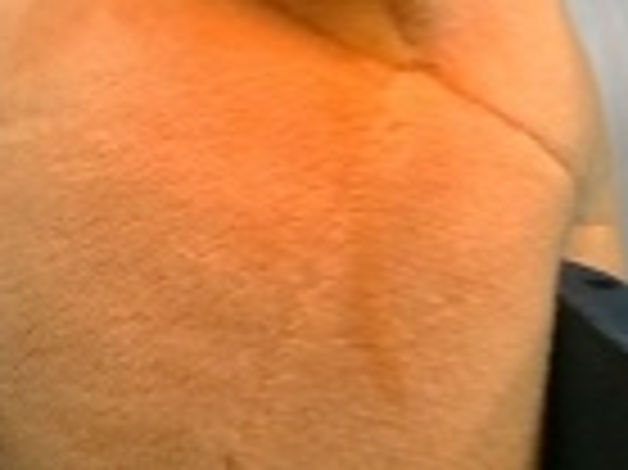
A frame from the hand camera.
- Using depth, how far is the spot at 88,368 from the spot at 621,345?
- Just about 42mm.
- Where along the depth axis is the spot at 11,332, counting from the camera?
- The spot at 11,332 sits about 77mm away.
- please estimate depth for the spot at 88,368
- Looks like 76mm.
